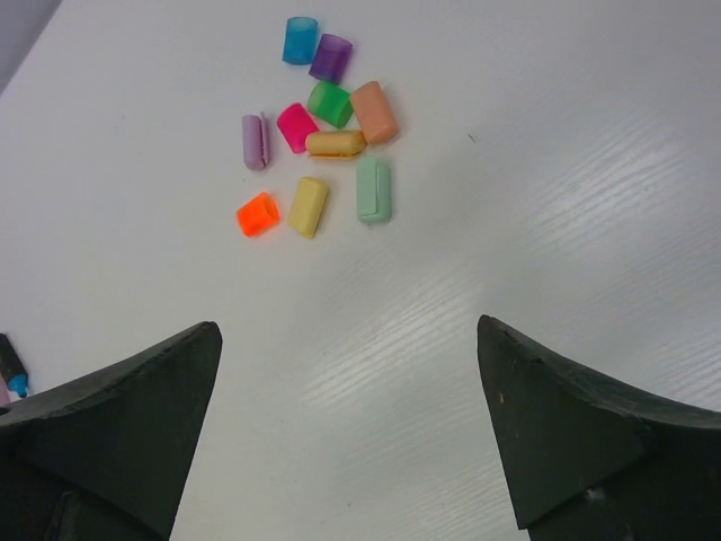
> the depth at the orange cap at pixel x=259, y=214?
34.9 cm
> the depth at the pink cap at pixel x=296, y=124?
33.7 cm
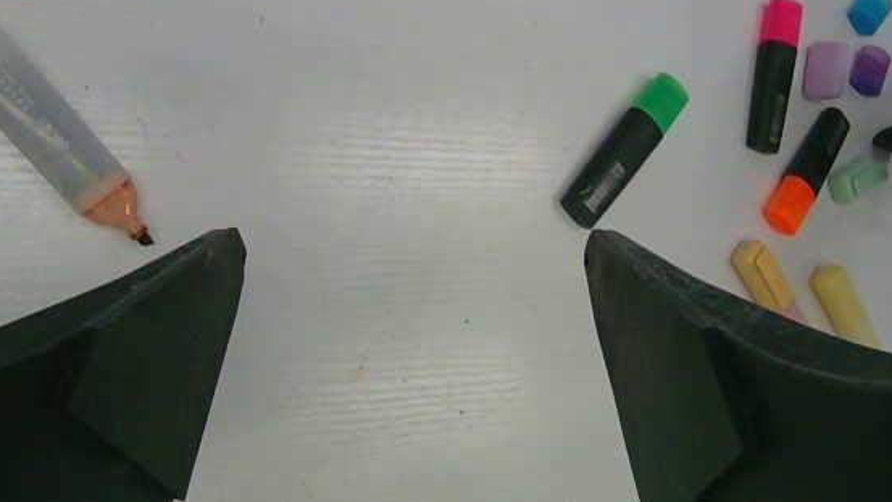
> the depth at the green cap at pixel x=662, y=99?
36.4 cm
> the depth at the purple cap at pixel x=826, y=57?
43.4 cm
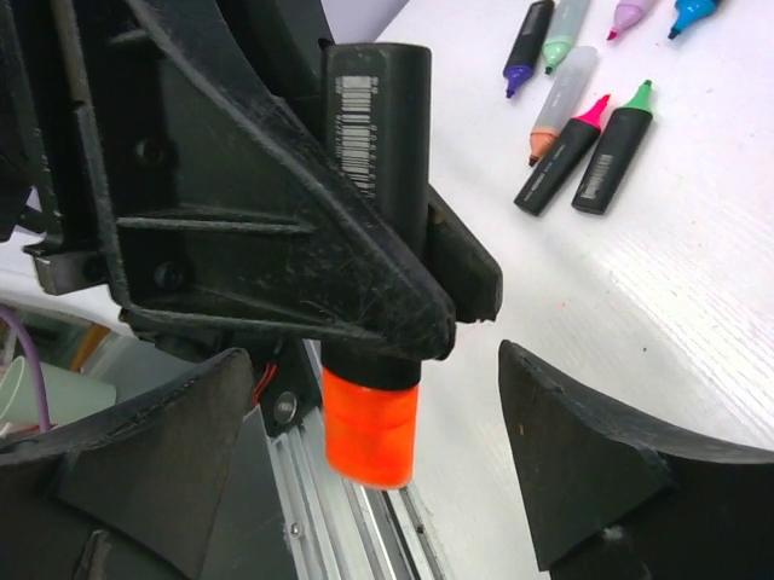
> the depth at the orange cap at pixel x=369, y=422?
11.4 cm
